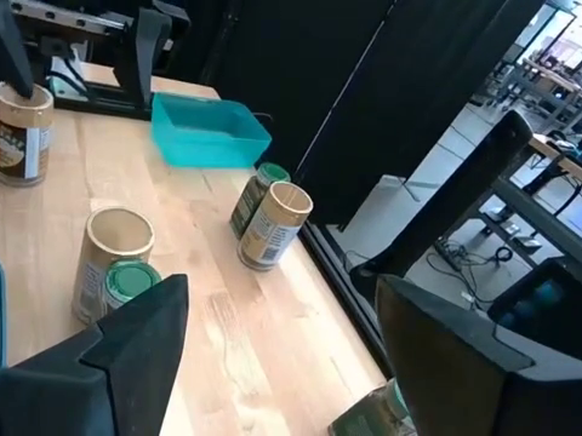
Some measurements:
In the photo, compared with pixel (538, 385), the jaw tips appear higher.
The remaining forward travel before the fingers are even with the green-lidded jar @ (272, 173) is 408 mm.
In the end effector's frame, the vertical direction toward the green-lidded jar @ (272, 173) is down.
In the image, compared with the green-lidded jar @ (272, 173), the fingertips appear lower.
